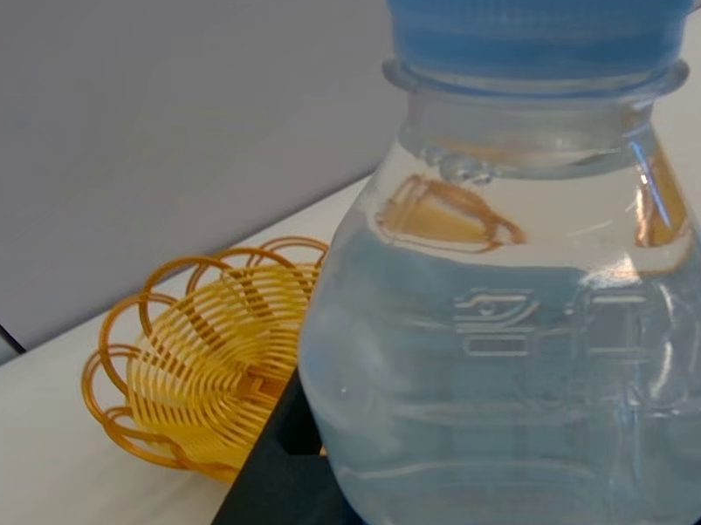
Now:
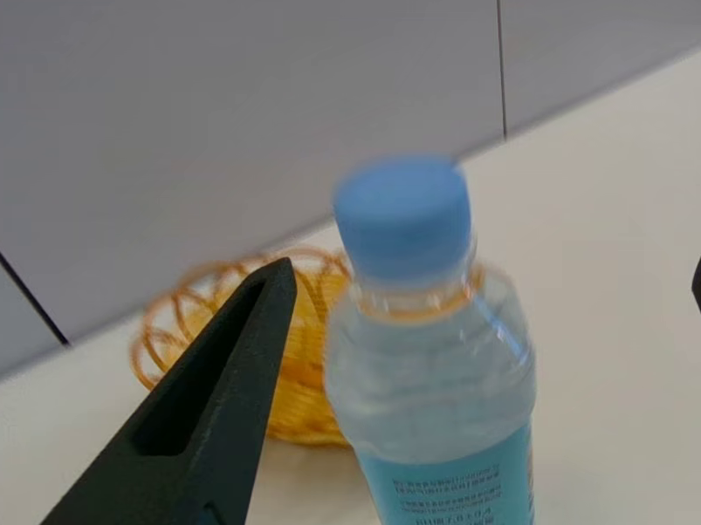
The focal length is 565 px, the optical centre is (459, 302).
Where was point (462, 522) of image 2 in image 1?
out of view
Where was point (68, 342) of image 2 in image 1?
[25, 350]
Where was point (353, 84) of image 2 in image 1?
[346, 35]
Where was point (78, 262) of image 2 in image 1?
[27, 258]
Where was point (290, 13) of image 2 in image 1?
out of view
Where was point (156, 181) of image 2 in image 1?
[115, 159]
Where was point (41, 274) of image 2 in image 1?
out of view
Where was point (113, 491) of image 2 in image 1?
on the gripper
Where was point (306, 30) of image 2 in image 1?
out of view
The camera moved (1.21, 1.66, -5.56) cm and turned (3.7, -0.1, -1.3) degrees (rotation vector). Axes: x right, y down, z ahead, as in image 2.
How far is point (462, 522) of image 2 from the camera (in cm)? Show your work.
Match in image 1: out of view, so can't triangulate
Depth by eye ≈ 17.5 cm
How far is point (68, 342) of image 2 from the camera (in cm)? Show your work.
Match in image 1: (25, 350)
Lens distortion: small
Without the rotation = (25, 350) rotated by (-3.7, 0.1, 1.3) degrees = (22, 377)
Parallax in x = 22 − 68 = -46 px
Pixels from centre = 22 − 459 = -437 px
Depth = (focal length × move right − pixels from centre × move ahead) / parallax = (565 × 1.21 − (-437) × (-5.56)) / (-46) = (683.65 − 2429.72) / (-46) = -1746.07 / (-46) = 38.0 cm
